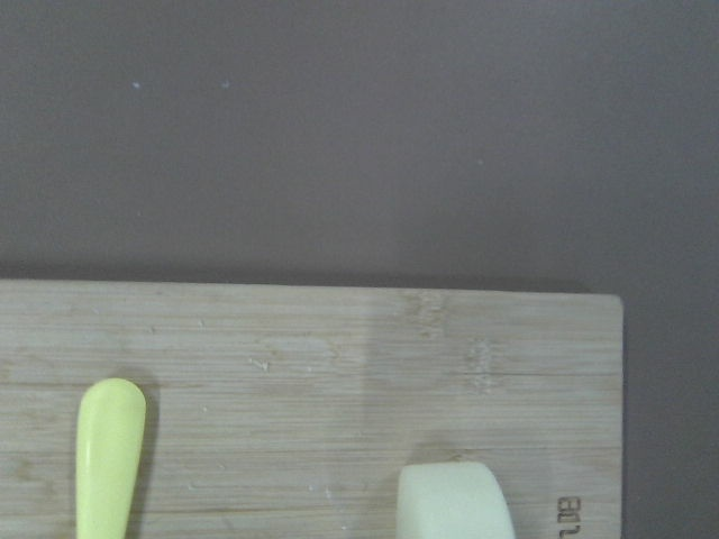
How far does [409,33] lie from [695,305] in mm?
190

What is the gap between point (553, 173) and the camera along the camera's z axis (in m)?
0.244

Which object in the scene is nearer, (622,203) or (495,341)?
(495,341)

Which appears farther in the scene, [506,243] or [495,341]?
[506,243]

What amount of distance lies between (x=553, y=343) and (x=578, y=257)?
0.048 metres

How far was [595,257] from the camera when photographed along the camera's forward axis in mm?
247

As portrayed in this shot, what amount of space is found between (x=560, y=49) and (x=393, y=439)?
196 millimetres

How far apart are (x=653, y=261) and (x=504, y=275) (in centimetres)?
7.5

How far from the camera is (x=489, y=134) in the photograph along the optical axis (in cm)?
24.1

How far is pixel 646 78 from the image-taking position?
0.831 feet

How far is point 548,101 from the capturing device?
0.246 meters

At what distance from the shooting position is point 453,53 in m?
0.242

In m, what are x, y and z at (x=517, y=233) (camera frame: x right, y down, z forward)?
(0.073, -0.018, 0.241)

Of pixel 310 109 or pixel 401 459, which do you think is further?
pixel 310 109

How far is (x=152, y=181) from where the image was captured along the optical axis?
226 millimetres

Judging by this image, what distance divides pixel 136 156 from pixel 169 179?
0.67 inches

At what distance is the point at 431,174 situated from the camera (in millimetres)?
237

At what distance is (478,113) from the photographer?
0.791ft

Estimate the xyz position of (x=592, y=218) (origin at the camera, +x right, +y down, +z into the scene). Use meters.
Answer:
(0.110, -0.026, 0.246)

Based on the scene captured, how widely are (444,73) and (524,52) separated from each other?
4.1 cm

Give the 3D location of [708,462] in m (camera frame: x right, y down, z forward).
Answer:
(0.168, 0.092, 0.251)
